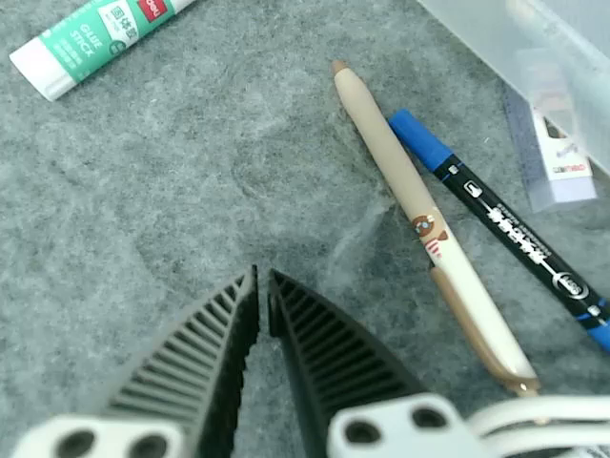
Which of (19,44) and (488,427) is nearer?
(488,427)

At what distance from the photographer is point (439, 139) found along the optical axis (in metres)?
0.176

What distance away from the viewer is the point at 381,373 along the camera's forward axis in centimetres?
9.1

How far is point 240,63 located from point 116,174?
0.229 feet

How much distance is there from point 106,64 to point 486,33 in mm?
159

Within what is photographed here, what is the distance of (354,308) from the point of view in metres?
0.166

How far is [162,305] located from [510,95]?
0.533 feet

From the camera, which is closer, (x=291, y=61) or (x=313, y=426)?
(x=313, y=426)

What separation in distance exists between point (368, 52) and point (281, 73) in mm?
39

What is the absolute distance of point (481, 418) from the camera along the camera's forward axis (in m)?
0.138

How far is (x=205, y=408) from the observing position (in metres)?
0.081

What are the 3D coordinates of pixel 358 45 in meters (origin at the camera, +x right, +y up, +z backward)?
(0.024, 0.081, -0.186)

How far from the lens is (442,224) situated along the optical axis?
15.6cm

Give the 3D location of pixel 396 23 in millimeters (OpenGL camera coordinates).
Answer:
(40, 91, -188)

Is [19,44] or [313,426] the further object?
[19,44]

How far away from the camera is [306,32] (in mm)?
188

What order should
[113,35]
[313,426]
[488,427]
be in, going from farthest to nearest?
[113,35]
[488,427]
[313,426]

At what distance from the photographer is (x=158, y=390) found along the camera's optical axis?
0.281 ft

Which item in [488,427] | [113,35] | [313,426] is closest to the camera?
[313,426]

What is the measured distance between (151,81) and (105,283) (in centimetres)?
8.8

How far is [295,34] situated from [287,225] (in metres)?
0.085

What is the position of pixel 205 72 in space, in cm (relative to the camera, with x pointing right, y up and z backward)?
(-4.2, 6.7, -18.2)

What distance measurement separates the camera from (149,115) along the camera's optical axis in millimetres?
184
